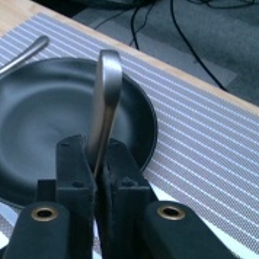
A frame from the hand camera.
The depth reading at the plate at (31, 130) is 34.9 cm.
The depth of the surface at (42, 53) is 44.6 cm.
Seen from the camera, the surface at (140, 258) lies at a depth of 7.8 cm.
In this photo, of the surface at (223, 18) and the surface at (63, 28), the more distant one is the surface at (223, 18).
